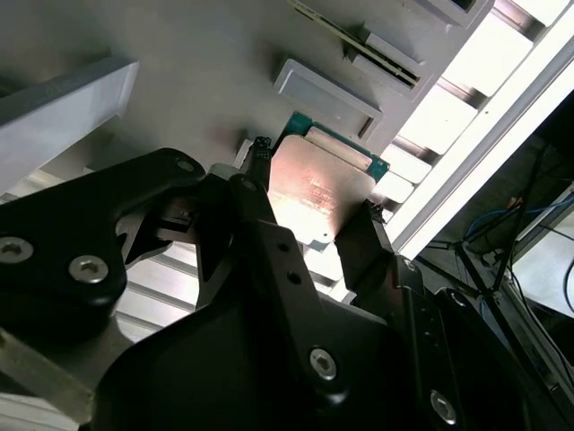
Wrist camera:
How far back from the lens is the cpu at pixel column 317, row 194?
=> The cpu at pixel column 317, row 194 sits about 150 mm away.
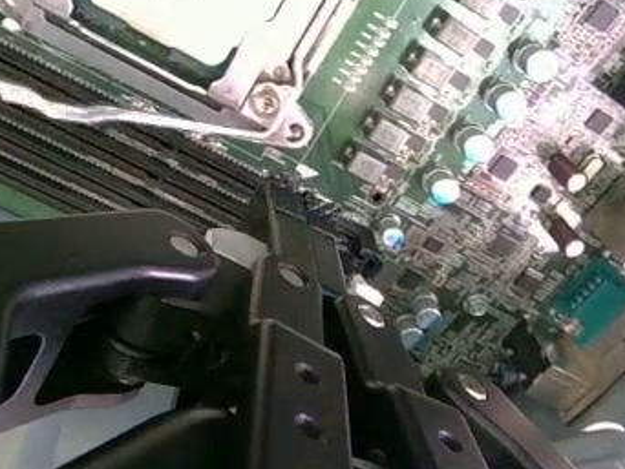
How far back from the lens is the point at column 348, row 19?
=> The point at column 348, row 19 sits about 193 mm away.
